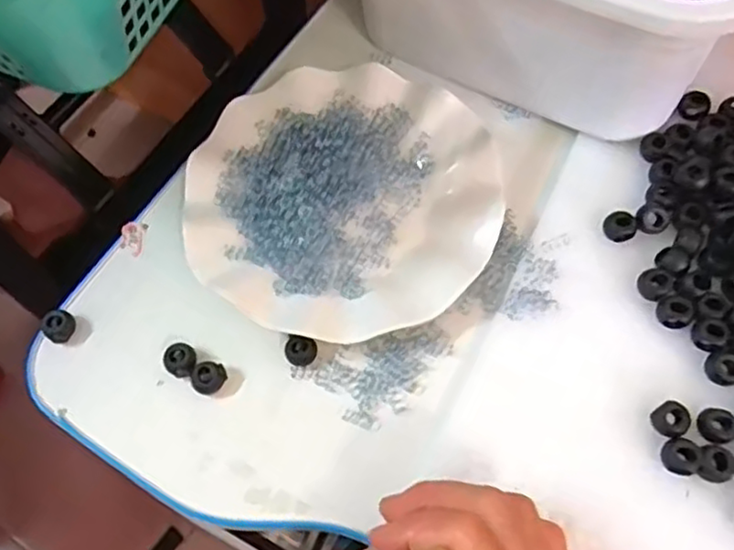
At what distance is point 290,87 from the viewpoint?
434mm

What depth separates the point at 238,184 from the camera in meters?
0.405

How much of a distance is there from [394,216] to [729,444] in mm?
213

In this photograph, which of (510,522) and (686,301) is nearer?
(510,522)

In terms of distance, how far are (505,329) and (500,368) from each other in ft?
0.073

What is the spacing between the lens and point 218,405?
0.364 metres

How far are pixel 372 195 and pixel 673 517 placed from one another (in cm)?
23.3

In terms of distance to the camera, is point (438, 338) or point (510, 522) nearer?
point (510, 522)

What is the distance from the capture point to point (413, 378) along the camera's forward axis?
0.369m

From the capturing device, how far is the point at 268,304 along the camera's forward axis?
371 millimetres

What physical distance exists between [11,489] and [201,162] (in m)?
0.847

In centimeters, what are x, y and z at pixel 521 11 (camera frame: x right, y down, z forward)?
(8.4, -14.4, 36.9)

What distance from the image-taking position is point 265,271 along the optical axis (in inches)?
15.01

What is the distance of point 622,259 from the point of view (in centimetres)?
38.8

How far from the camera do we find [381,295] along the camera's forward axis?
0.382m

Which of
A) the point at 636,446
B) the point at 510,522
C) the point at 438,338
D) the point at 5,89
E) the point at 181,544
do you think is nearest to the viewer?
the point at 510,522

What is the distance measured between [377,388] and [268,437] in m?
0.064

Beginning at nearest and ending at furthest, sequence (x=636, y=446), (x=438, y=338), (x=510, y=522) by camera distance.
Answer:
(x=510, y=522), (x=636, y=446), (x=438, y=338)

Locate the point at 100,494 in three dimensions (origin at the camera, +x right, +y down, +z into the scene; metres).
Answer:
(-0.425, 0.350, 1.051)

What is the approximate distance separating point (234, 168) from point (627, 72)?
234mm

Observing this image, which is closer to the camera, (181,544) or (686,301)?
(686,301)

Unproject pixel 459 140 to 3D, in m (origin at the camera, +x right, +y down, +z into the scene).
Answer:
(0.057, -0.084, 0.419)

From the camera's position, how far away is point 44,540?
3.343 ft
